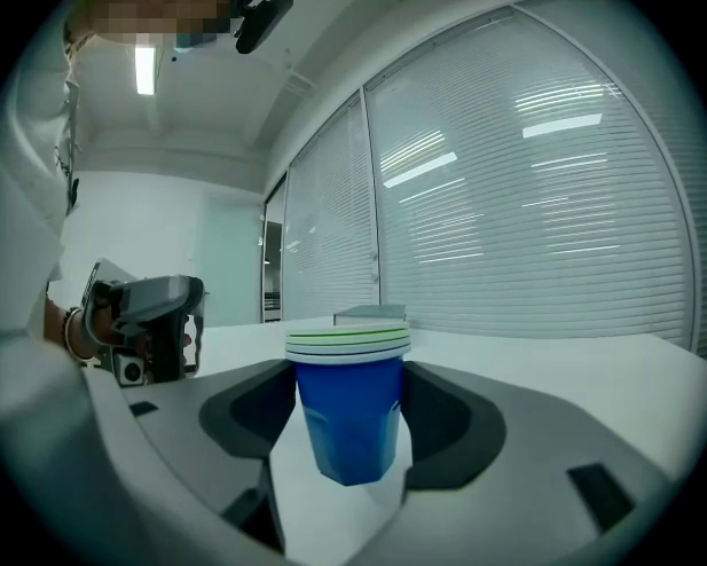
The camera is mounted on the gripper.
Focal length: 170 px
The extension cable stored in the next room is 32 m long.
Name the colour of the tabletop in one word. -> White
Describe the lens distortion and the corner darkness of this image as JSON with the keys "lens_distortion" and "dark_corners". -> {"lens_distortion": "strong fisheye", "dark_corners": true}
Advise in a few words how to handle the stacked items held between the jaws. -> Grip gently and keep them upright.
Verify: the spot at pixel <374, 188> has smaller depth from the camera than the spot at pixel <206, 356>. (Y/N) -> N
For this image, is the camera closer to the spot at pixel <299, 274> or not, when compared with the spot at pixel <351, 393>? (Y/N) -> N
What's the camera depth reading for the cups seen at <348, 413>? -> 0.069 m
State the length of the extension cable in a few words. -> 32 m long
